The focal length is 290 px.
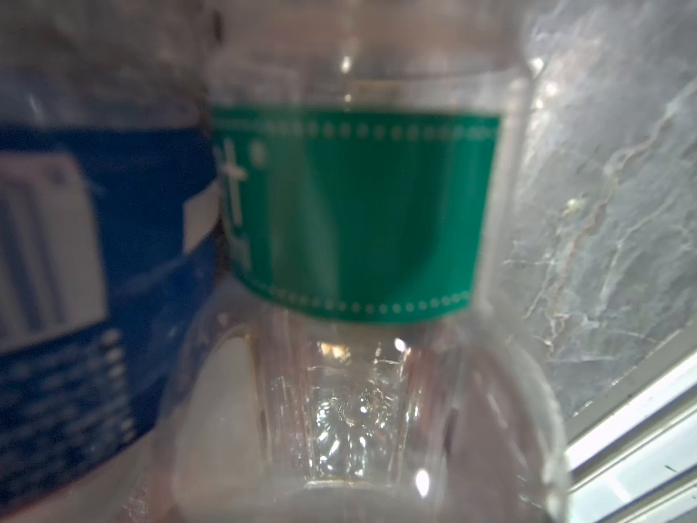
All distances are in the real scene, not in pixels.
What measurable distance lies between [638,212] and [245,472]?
0.115 meters

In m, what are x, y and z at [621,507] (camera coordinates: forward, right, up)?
(0.113, 0.107, -0.090)

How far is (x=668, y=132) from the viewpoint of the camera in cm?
6.2

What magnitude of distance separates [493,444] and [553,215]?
0.063m

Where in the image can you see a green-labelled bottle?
(356, 217)

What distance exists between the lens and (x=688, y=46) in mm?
56

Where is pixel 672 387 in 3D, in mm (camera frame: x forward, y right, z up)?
(89, 100, -36)

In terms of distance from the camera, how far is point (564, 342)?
3.39 inches

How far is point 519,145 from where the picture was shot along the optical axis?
0.066 metres

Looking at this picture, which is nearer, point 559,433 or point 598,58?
point 598,58

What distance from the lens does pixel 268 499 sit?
0.103 metres

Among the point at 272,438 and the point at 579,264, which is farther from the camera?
the point at 272,438

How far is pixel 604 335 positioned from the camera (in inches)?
3.29

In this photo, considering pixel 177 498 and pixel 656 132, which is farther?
pixel 177 498

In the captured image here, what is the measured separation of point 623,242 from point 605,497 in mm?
103

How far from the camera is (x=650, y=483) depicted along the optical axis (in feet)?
0.348

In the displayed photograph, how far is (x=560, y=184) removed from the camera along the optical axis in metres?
0.068

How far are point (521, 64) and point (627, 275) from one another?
58 mm
